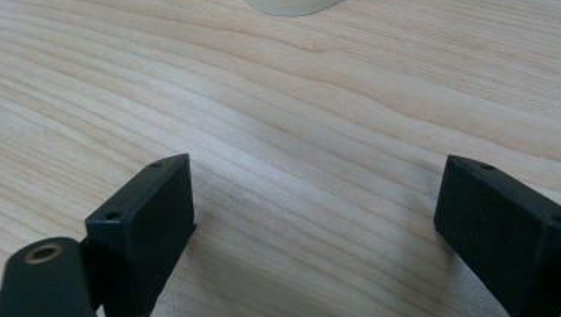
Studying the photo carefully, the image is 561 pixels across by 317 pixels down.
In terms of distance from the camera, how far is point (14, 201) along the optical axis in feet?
0.36

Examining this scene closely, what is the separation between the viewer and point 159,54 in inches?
5.59

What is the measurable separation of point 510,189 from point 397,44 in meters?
0.09

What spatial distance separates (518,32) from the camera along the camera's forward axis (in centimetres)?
14.1

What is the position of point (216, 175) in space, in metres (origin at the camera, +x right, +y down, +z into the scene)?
(-0.022, 0.006, 0.113)

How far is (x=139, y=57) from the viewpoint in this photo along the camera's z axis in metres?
0.14

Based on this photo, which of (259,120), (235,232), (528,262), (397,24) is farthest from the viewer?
(397,24)

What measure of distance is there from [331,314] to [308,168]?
0.05m

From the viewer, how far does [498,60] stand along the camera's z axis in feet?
0.44

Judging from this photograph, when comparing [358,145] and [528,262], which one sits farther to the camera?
[358,145]

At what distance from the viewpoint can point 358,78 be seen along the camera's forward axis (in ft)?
0.43

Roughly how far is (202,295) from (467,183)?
7.7 centimetres

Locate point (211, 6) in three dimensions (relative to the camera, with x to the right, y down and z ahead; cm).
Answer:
(-3.3, -7.3, 15.6)

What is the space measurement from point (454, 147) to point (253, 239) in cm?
7.7

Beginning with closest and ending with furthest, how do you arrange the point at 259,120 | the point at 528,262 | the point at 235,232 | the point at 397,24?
the point at 528,262 < the point at 235,232 < the point at 259,120 < the point at 397,24

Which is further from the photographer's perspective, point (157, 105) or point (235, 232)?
point (157, 105)

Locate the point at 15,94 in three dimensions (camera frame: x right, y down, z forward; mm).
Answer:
(-109, -26, 134)

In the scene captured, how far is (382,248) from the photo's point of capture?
9.9 centimetres

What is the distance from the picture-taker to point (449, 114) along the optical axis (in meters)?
0.12

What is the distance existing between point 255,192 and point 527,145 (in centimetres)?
9.7

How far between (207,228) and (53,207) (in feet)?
0.18

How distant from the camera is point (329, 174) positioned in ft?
0.36

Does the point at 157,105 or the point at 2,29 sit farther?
the point at 2,29
